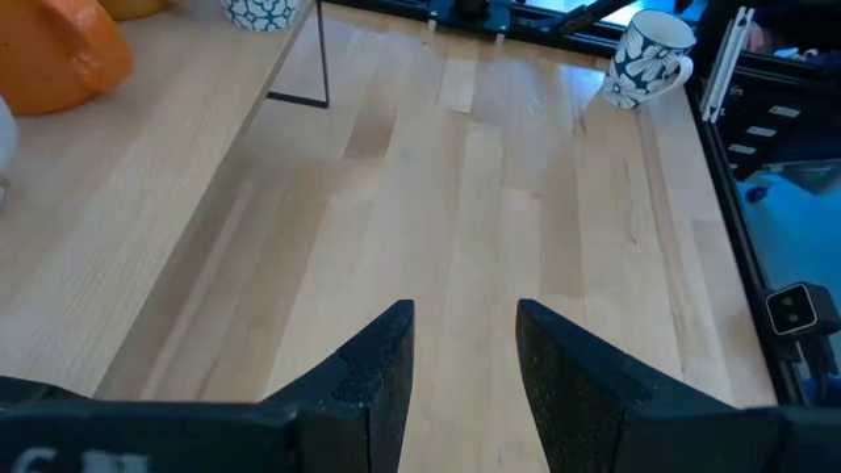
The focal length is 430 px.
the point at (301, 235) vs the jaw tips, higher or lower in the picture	higher
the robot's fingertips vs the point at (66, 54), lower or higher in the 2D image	lower
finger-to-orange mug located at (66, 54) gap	0.32 meters
